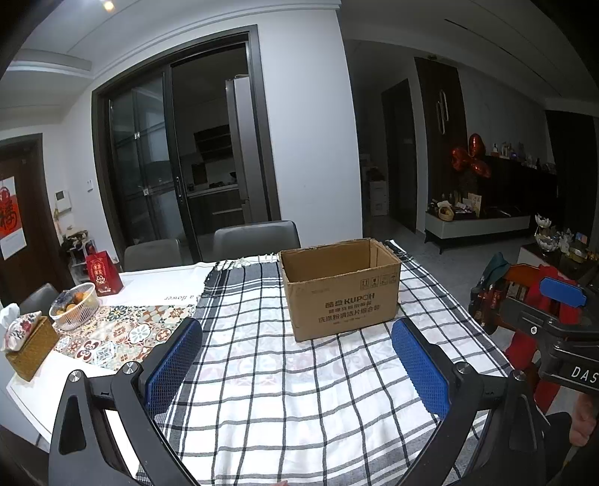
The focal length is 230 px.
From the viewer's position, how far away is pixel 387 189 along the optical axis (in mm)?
3451

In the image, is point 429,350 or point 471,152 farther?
point 471,152

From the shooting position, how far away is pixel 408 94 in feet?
6.89

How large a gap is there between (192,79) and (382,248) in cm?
363.9

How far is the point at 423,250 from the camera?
232.9 centimetres

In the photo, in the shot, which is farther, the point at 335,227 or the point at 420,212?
the point at 420,212

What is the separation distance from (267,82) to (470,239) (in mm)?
2731

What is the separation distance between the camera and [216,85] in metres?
2.65

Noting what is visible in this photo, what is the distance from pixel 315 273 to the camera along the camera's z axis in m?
0.56

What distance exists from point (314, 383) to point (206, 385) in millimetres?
206

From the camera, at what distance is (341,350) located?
0.43 m

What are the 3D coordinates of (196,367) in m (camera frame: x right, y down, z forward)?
(-0.210, 0.238, 0.410)

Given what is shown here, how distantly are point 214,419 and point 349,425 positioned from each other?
0.22 metres

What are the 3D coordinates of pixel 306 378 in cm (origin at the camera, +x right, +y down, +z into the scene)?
(1.9, 22.6, 37.3)

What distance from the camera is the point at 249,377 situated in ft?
1.27

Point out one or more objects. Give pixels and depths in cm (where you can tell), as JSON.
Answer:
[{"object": "open brown cardboard box", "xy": [343, 287], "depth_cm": 41.7}, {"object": "patterned runner", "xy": [112, 332], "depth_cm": 50.7}, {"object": "checked tablecloth", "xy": [300, 393], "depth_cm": 34.7}, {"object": "woven tissue box", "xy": [26, 344]}, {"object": "red gift bag", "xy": [103, 272], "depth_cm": 68.9}, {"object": "wire fruit basket", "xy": [72, 304]}]

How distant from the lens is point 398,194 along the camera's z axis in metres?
3.17

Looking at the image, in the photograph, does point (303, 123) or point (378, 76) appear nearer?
point (303, 123)
